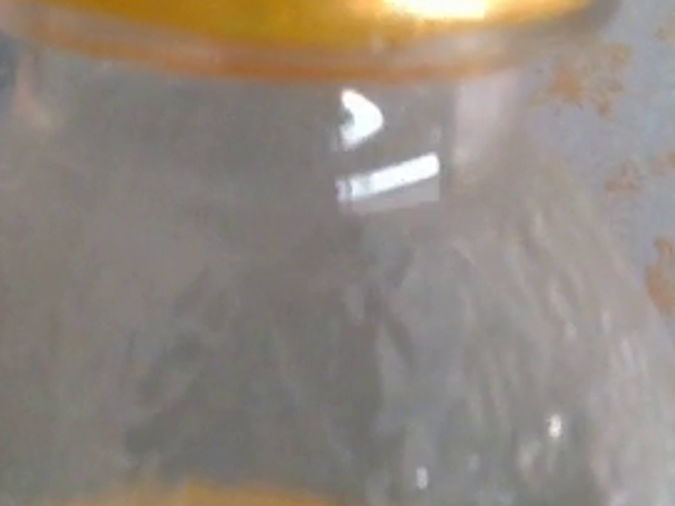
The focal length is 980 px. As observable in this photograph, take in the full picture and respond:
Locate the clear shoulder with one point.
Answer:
[266, 450]

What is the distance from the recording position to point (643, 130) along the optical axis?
0.630 meters

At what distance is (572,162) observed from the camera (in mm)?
655

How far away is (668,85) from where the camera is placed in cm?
61.9

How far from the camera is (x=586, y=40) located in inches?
25.34
